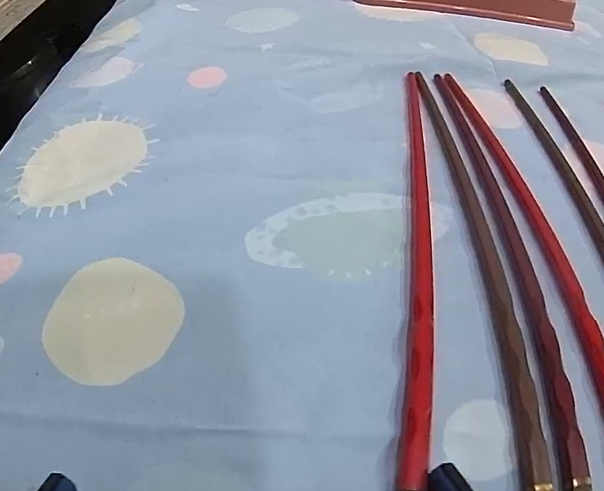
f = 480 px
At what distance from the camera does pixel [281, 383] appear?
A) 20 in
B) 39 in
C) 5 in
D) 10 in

C) 5 in

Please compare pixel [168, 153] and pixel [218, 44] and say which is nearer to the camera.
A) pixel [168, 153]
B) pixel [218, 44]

A) pixel [168, 153]

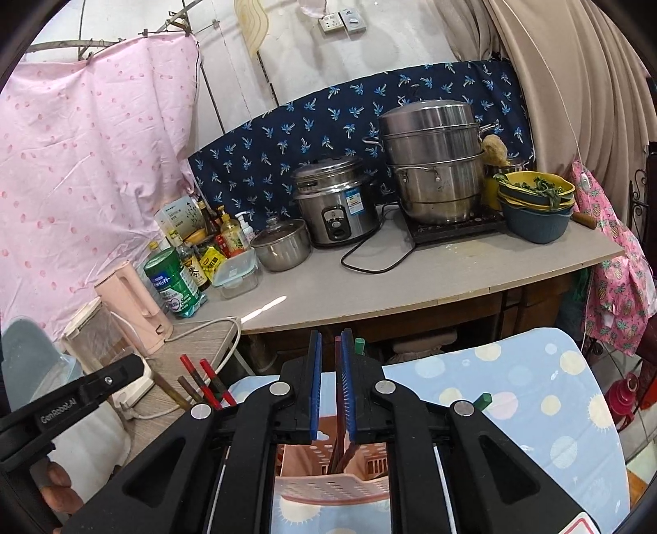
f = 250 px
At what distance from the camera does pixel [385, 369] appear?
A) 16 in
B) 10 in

A) 16 in

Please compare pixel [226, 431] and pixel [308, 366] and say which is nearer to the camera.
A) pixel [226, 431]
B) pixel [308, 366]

A) pixel [226, 431]

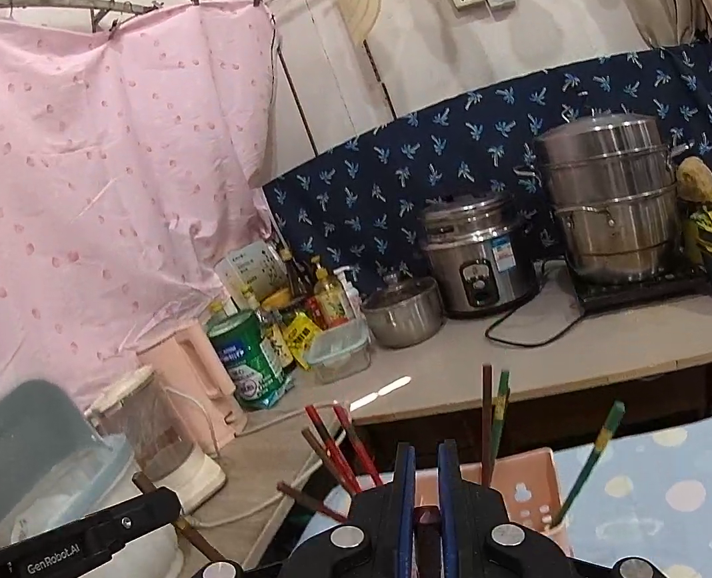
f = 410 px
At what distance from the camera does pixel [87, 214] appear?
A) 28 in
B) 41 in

A) 28 in

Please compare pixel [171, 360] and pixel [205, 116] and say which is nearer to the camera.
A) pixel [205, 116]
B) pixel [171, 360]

B) pixel [171, 360]

